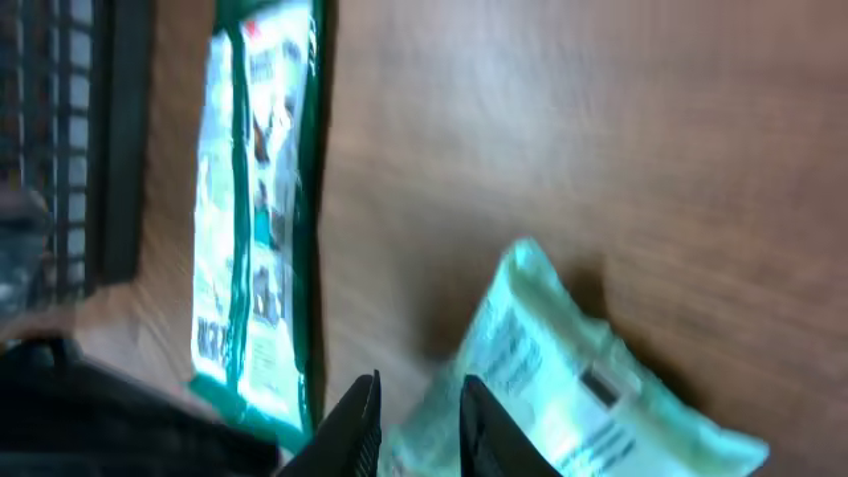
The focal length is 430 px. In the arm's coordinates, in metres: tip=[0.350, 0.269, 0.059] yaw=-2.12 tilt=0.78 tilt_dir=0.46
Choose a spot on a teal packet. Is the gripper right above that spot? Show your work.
Teal packet: at (607, 424)
Spot straight below the gripper: (553, 330)
Gap right in the picture: about 0.028 m
Gap up in the picture: about -0.013 m
Picture right, in the arm's axes = (cos(yaw), sin(yaw)) = (cos(-2.12), sin(-2.12)) = (-0.522, -0.853)
Picture up, in the arm's axes = (-sin(yaw), cos(yaw)) = (0.853, -0.522)
Move = gap right * picture right + gap up * picture up = 0.028 * (-0.522, -0.853) + (-0.013) * (0.853, -0.522) = (-0.026, -0.017) m
Goal = tip + move = (0.350, 0.269) + (-0.026, -0.017) = (0.324, 0.252) m
Distance to move = sqrt((-0.026)^2 + (-0.017)^2) = 0.031 m
Lined up (within 0.02 m)? 0.031 >= 0.02, so no
